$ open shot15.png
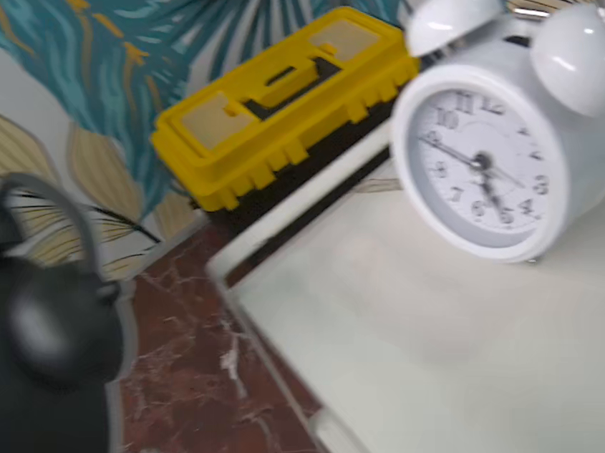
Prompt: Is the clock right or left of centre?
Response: right

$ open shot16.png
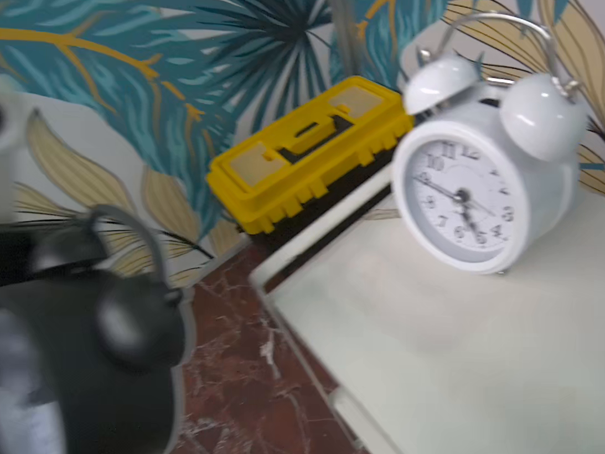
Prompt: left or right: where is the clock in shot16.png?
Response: right

